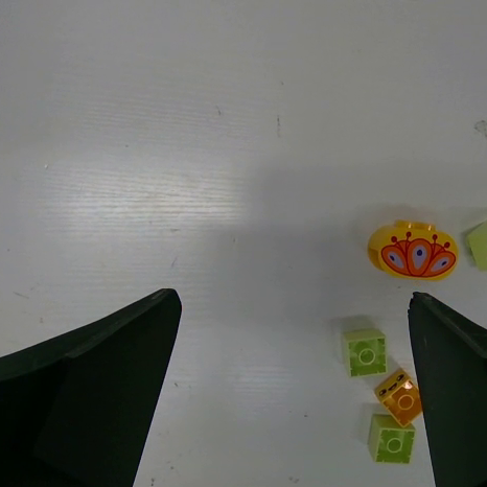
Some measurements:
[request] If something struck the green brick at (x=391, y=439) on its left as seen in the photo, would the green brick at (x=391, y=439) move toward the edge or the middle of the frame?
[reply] the edge
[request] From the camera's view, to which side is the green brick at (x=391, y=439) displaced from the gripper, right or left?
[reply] right
